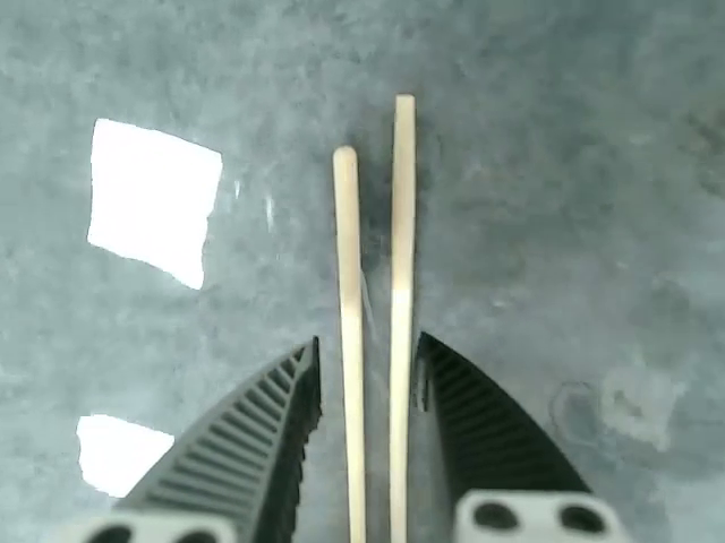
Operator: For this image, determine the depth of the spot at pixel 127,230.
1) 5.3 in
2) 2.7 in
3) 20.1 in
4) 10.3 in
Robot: 1
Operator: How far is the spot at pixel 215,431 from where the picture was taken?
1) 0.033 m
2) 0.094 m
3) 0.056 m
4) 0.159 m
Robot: 2
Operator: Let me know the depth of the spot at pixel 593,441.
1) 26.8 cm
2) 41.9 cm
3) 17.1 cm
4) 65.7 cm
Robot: 3
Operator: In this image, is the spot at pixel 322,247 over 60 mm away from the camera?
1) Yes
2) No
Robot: 1
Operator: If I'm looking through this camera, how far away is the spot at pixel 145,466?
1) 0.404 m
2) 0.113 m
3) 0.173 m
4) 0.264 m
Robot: 3
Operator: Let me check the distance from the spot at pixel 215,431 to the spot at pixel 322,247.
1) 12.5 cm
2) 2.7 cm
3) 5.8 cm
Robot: 3
